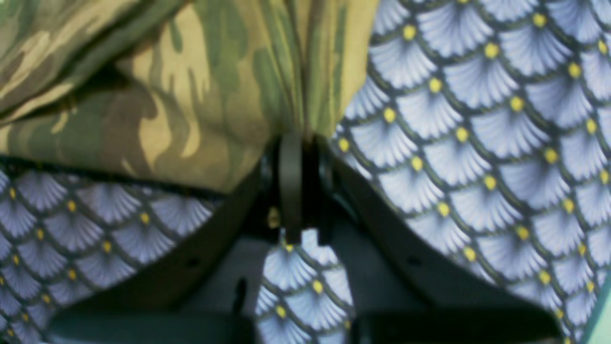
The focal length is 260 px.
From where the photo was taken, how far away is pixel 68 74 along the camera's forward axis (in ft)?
0.38

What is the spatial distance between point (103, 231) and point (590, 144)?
0.26m

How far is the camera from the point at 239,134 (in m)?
0.12

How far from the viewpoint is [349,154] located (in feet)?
0.44

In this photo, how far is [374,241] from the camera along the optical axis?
0.209ft

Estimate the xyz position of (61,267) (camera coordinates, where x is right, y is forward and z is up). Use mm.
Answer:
(-132, 138, -51)

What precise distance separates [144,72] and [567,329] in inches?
10.46

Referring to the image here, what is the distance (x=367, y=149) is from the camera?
0.440 feet

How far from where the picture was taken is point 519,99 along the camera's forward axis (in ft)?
0.42

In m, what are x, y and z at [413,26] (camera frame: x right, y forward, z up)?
(0.051, 0.124, 0.069)

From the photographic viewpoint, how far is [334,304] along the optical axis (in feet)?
0.47

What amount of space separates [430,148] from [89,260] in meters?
0.19

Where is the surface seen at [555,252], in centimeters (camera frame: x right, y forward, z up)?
(13.7, 14.1, -4.4)

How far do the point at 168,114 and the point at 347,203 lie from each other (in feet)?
0.32

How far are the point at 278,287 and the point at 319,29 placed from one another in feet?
0.42

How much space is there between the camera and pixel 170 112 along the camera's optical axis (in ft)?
0.40

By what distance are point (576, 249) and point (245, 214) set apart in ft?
0.59

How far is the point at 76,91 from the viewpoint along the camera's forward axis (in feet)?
0.40
